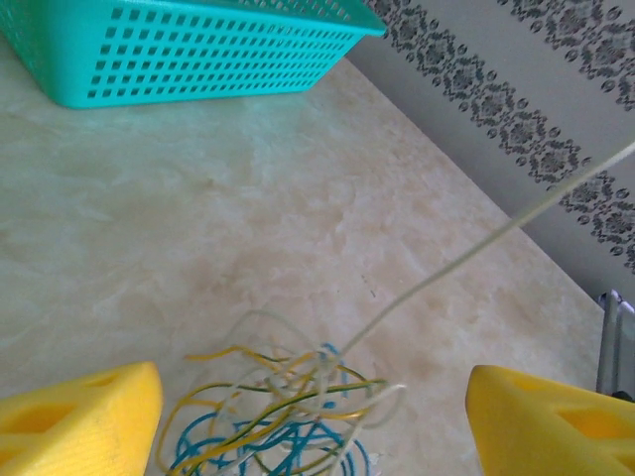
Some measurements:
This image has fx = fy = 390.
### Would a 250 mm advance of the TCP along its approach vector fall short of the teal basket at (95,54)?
No.

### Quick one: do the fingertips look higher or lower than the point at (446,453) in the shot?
Higher.

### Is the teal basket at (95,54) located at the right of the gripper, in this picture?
No.

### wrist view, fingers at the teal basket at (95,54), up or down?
up

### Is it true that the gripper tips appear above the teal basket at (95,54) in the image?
No.

